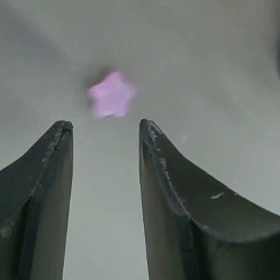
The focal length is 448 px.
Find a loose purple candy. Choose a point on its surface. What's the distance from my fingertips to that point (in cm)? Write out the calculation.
Where the fingertips would meet: at (104, 132), depth ~ 14.9 cm
Loose purple candy: at (111, 94), depth ~ 19.8 cm
Forward = object depth - fingertip depth = 19.8 - 14.9 = 4.9 cm
Right of the fingertips ~ 0.3 cm
Down from the fingertips ~ -1.1 cm
Distance = sqrt(forward**2 + right**2 + down**2) = sqrt(4.9**2 + 0.3**2 + (-1.1)**2) = 5.0 cm
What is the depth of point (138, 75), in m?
0.207
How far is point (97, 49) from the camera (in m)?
0.194
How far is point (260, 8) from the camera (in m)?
0.228
